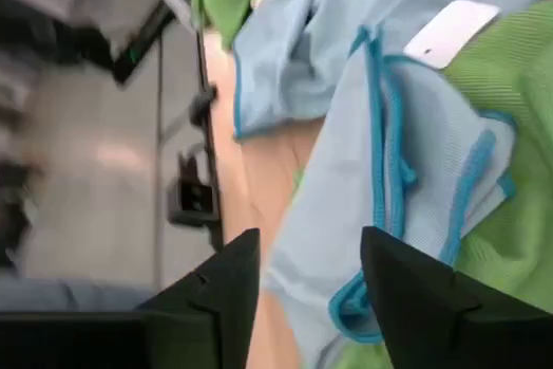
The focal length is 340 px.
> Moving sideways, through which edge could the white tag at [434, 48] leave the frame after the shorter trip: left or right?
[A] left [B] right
[B] right
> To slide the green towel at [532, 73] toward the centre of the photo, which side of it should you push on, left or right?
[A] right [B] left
[A] right
